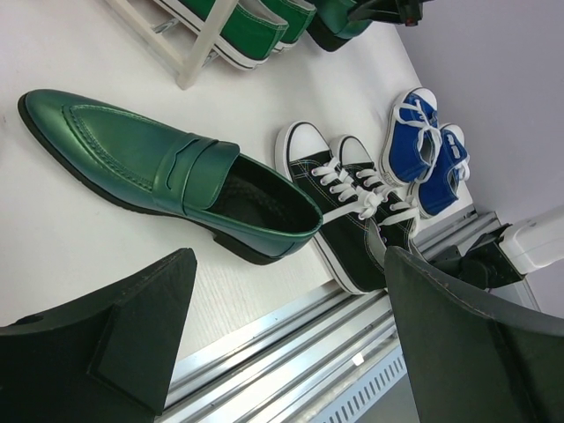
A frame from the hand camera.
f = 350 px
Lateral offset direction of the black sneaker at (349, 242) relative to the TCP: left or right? right
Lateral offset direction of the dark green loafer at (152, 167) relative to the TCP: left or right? left
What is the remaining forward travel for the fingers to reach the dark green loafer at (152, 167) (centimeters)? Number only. 15.1
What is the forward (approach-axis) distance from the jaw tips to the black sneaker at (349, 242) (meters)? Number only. 0.174
